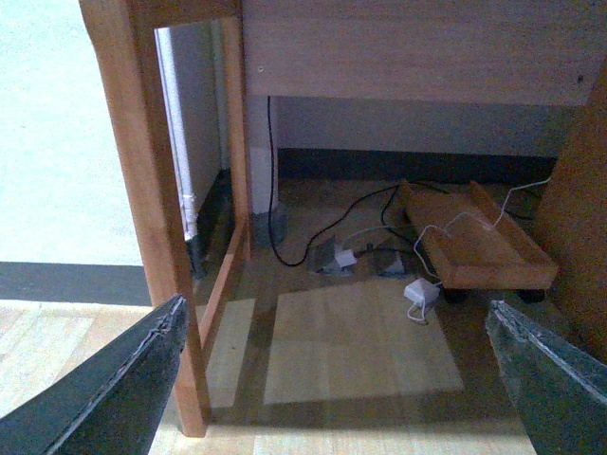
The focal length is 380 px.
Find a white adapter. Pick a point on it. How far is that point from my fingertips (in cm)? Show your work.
Where the fingertips would meet: at (336, 312), depth ≈ 10.2 cm
White adapter: at (422, 291), depth ≈ 87.6 cm
Ahead = object depth − fingertip depth = 87.6 − 10.2 = 77.4 cm
Right of the fingertips ≈ 26.8 cm
Down from the fingertips ≈ 11.5 cm
Straight-line distance = √(ahead² + right² + down²) = √(77.4² + 26.8² + 11.5²) = 82.7 cm
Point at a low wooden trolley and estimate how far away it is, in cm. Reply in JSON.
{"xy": [474, 242], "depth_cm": 91.6}
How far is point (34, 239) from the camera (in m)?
0.75
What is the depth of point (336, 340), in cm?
78.8
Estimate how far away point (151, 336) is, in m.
0.08
